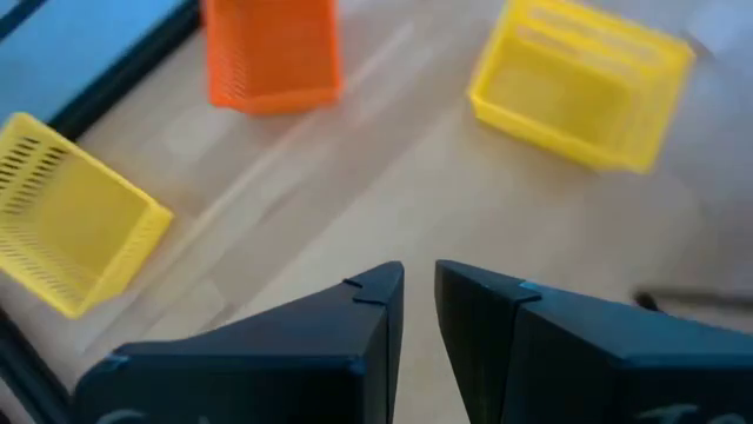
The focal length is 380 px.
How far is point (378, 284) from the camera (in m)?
0.078
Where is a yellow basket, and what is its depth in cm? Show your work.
Pixel: (85, 224)
Endpoints: (16, 278), (97, 161)
Size in pixels = sqrt((97 - 16)^2 + (278 - 161)^2) = 142 px
Real size ≈ 12.1 cm
Depth = focal length * real size / size in pixels = 380 * 12.1 / 142 = 32.4 cm
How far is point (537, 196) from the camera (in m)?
0.353
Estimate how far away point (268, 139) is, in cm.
36.6
